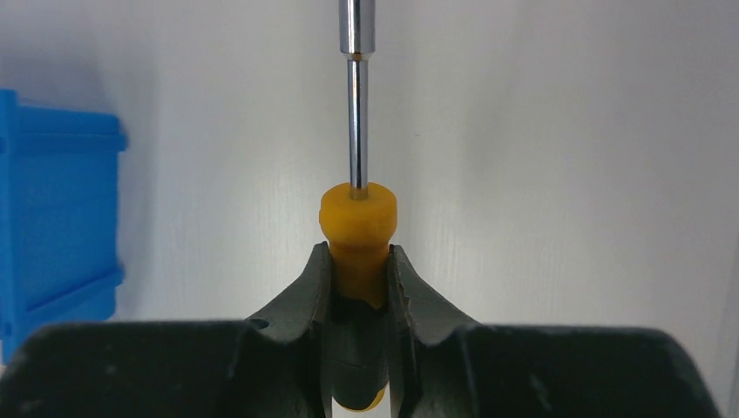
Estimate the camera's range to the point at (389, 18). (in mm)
Its depth is about 310 mm.

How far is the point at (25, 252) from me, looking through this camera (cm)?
It's roughly 27.7 cm from the lens.

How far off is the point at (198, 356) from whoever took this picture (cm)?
Close to 3.6 cm.

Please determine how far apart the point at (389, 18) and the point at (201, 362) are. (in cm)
32.6 cm or so.

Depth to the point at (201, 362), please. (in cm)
About 3.6 cm.

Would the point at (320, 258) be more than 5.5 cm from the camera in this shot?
Yes

